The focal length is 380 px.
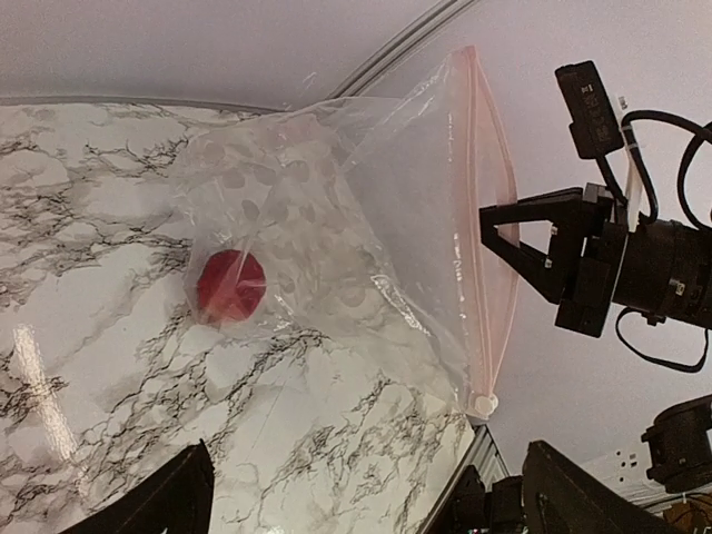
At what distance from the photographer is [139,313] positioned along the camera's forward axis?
0.321 metres

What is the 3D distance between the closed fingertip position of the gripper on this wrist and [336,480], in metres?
0.366

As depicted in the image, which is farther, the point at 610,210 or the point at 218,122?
the point at 218,122

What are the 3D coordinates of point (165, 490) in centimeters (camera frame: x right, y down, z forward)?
(-4.5, 4.9, 6.8)

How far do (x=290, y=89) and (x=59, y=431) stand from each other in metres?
0.619

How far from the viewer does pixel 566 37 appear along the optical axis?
1.541ft

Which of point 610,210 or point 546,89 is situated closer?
point 610,210

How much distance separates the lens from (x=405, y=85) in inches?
25.28

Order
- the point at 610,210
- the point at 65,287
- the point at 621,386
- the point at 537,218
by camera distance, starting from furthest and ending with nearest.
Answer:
1. the point at 621,386
2. the point at 65,287
3. the point at 537,218
4. the point at 610,210

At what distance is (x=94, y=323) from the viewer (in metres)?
0.282

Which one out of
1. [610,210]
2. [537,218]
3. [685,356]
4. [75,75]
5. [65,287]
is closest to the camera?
[610,210]

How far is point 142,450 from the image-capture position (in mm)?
268

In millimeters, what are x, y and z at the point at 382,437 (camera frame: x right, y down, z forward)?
(27, 227, 488)

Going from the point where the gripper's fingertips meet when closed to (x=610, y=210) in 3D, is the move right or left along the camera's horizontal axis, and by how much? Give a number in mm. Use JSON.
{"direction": "right", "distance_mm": 133}

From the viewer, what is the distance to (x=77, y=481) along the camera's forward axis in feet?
0.694

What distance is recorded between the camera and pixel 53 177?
0.955 feet

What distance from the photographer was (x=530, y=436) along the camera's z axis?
2.151 ft

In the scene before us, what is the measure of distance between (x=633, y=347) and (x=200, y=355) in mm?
653

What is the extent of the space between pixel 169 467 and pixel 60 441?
10.17 inches

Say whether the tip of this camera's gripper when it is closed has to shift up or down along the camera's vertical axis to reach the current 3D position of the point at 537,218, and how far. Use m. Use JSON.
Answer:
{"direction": "up", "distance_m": 0.086}

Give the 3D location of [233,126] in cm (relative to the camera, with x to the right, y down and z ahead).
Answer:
(-20.0, -22.8, 52.5)

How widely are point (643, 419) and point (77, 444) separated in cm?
82.0

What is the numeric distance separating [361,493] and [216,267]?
0.323 meters

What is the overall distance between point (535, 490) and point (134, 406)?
1.068ft

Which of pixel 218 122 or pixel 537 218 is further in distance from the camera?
pixel 218 122

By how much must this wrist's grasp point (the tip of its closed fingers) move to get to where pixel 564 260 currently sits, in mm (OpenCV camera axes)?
(111, -61, 95)

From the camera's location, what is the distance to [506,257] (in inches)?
8.85
